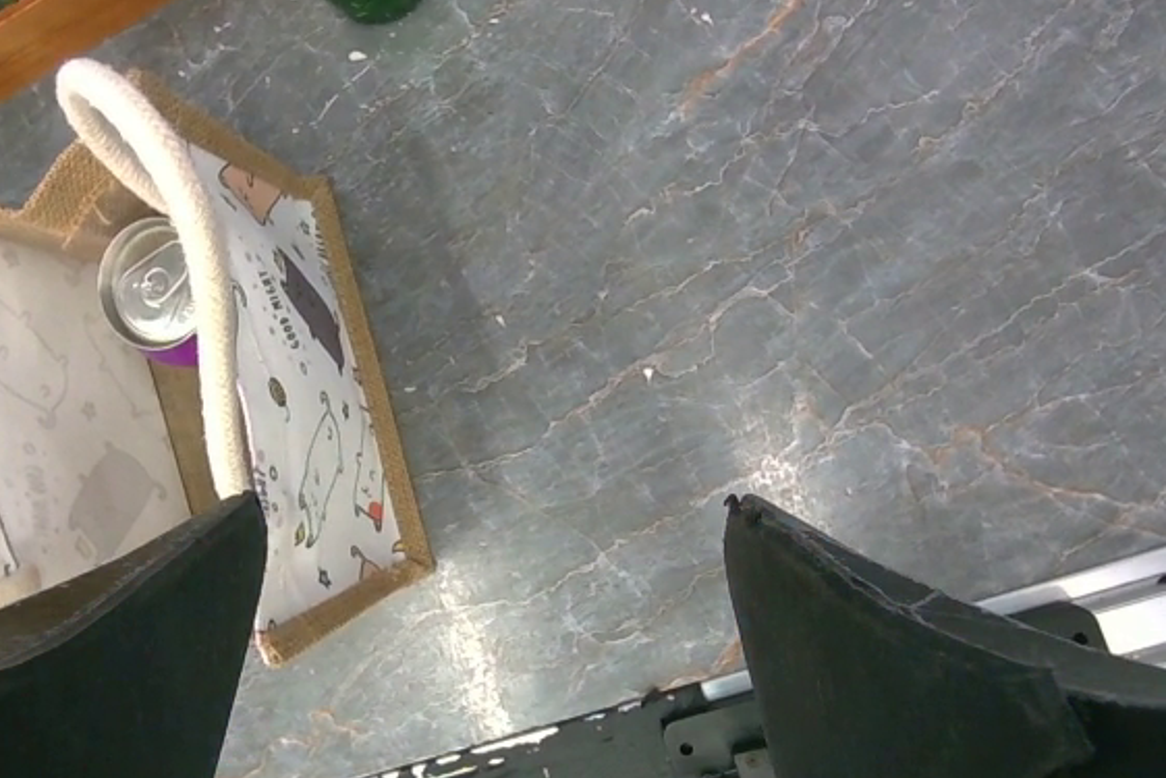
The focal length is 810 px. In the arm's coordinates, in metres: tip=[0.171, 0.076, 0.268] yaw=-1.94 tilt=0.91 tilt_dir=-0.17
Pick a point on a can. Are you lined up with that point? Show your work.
Can: pixel (144, 291)
Where the gripper would land if it went straight down: (623, 464)
Error right in the image ≈ -0.184 m
Error up in the image ≈ 0.075 m
Image right, in the arm's axes = (cos(yaw), sin(yaw)) = (cos(-1.94), sin(-1.94)) = (-0.361, -0.933)
Image up, in the arm's axes = (-sin(yaw), cos(yaw)) = (0.933, -0.361)
Move = error right × image right + error up × image up = -0.184 × (-0.361, -0.933) + 0.075 × (0.933, -0.361) = (0.136, 0.145) m
New position = tip + move = (0.171, 0.076) + (0.136, 0.145) = (0.307, 0.221) m
Length of the move = √(0.136² + 0.145²) = 0.199 m
Lined up (within 0.02 m)? 0.199 ≥ 0.02, so no
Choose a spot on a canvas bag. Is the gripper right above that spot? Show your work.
Canvas bag: pixel (324, 463)
Where the gripper would land if it went straight down: (623, 464)
Error right in the image ≈ -0.118 m
Error up in the image ≈ 0.003 m
Image right, in the arm's axes = (cos(yaw), sin(yaw)) = (cos(-1.94), sin(-1.94)) = (-0.361, -0.933)
Image up, in the arm's axes = (-sin(yaw), cos(yaw)) = (0.933, -0.361)
Move = error right × image right + error up × image up = -0.118 × (-0.361, -0.933) + 0.003 × (0.933, -0.361) = (0.045, 0.109) m
New position = tip + move = (0.171, 0.076) + (0.045, 0.109) = (0.216, 0.185) m
Length of the move = √(0.045² + 0.109²) = 0.118 m
Lined up (within 0.02 m)? 0.118 ≥ 0.02, so no
